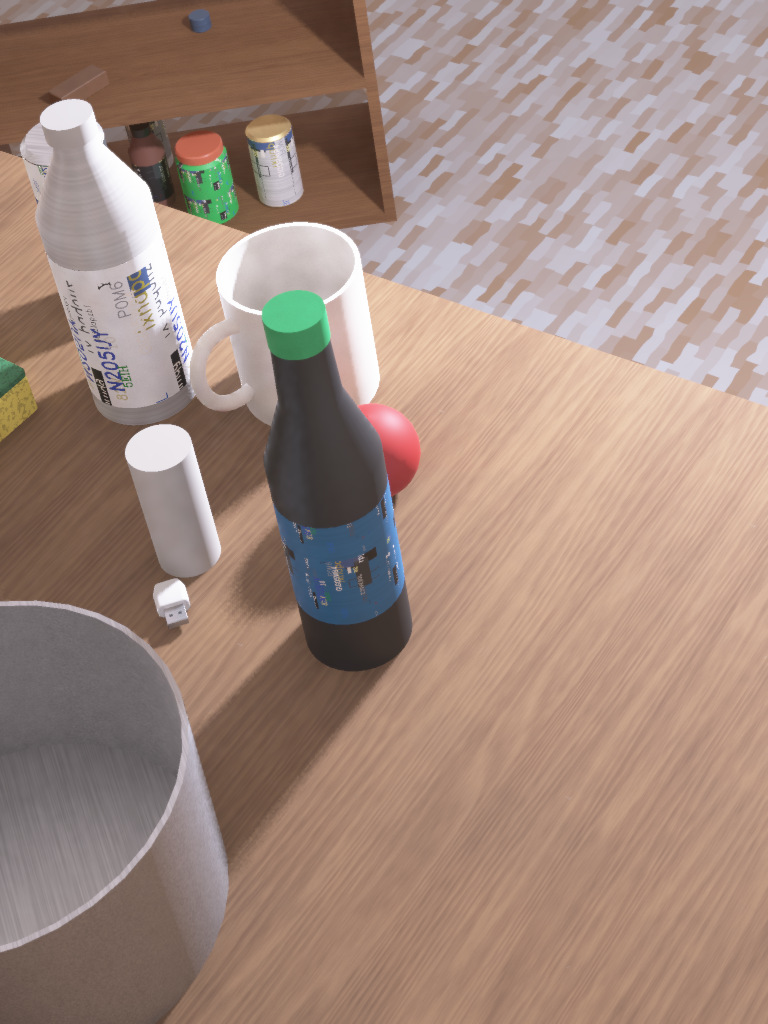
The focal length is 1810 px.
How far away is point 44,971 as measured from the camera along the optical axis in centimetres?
77.5

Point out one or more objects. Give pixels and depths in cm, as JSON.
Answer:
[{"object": "USB stick", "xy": [172, 602], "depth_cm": 101.8}]

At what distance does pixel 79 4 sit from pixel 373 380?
7.318 feet

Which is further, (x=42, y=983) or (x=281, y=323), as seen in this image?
(x=281, y=323)

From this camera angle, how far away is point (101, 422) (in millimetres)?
1145

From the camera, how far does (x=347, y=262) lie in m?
1.105

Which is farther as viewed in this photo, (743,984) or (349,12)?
(349,12)

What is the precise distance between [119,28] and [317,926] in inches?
77.77

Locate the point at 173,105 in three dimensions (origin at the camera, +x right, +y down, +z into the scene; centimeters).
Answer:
(-28.5, -55.1, 244.6)

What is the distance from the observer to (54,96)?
246.1 cm

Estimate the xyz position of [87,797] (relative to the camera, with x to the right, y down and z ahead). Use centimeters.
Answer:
(-15.4, 14.9, 94.0)

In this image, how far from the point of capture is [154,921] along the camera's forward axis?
2.652 ft

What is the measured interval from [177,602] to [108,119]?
156.3 cm

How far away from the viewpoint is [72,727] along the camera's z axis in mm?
955

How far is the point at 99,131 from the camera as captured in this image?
113.5cm

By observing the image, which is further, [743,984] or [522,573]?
[522,573]

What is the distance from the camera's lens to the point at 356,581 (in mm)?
929

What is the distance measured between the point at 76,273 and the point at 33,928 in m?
0.381
